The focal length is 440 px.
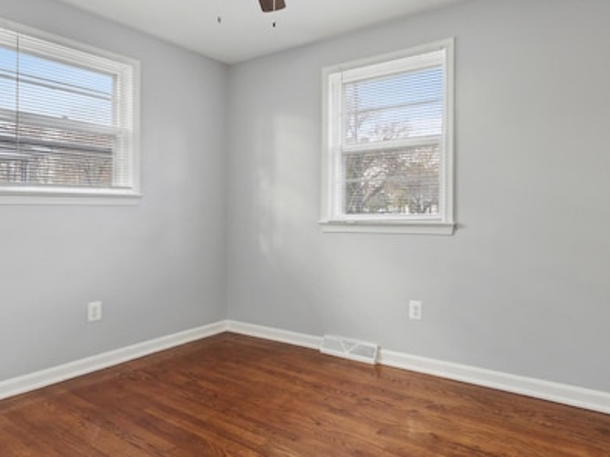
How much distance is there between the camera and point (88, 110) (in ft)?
9.92

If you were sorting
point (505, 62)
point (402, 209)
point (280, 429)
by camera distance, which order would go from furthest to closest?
point (402, 209) > point (505, 62) > point (280, 429)

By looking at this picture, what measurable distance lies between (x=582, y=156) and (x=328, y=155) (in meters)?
1.72

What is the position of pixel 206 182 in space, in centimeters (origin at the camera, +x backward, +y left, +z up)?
(-387, 87, 41)

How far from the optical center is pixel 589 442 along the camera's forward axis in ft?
6.79

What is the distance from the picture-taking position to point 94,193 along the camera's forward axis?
9.94ft

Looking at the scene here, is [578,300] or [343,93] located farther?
[343,93]

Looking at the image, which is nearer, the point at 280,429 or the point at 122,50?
the point at 280,429

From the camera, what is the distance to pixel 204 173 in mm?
3851

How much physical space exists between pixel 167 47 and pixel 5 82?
4.16 ft

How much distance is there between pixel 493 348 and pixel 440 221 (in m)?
0.86

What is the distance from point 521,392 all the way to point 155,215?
2.83m

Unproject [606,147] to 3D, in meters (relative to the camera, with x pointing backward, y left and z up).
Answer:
(-2.35, -1.65, 0.45)

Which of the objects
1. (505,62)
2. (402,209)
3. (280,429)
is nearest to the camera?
(280,429)

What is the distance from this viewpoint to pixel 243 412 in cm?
240

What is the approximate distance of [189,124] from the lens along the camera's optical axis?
368 cm

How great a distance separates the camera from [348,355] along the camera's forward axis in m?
3.26

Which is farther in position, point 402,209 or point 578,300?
point 402,209

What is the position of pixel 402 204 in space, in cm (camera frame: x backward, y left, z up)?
(-314, -71, 18)

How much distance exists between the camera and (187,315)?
12.2 feet

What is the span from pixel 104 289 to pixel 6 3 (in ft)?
6.16

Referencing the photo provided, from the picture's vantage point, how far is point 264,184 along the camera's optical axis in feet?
12.5

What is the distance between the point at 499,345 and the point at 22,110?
129 inches
